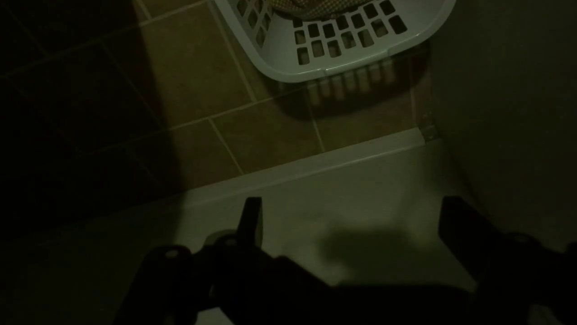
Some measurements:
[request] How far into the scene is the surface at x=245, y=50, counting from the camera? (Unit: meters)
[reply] 0.622 meters.
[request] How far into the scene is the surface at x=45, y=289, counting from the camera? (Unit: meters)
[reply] 1.147 meters.
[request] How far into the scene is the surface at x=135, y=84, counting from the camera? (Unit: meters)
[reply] 0.945 meters.
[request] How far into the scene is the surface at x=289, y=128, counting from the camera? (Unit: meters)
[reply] 1.053 meters.
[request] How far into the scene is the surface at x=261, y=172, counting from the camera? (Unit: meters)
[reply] 1.172 meters.
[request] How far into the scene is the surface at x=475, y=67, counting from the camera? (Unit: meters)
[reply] 0.633 meters.
